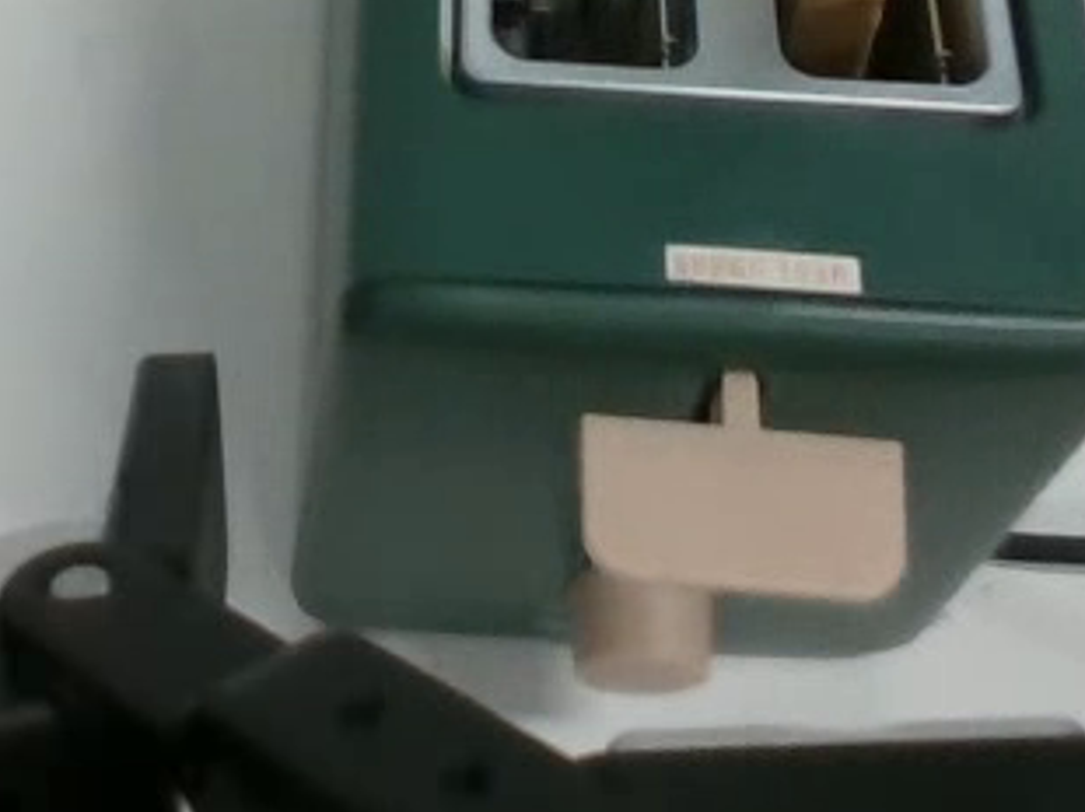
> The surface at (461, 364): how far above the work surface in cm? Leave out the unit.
14.3
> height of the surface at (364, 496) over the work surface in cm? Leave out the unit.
8.4
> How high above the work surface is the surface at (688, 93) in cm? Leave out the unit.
16.0
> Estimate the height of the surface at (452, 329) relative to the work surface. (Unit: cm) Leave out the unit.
15.2
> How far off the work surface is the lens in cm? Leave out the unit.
44.1
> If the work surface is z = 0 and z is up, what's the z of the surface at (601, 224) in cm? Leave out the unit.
15.9
